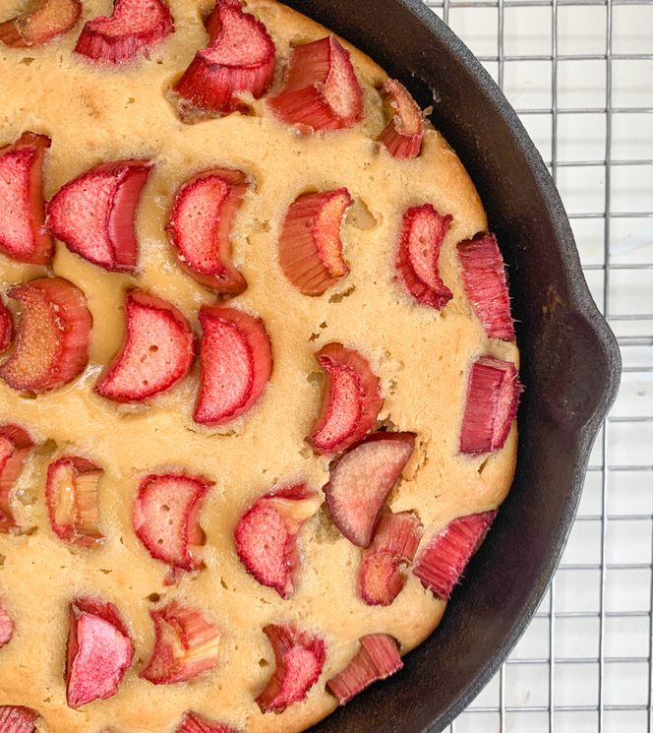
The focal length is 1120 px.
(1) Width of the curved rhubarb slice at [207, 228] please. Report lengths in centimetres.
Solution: 1.7 cm
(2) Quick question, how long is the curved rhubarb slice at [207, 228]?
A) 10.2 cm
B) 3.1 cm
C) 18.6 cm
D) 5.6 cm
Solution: B
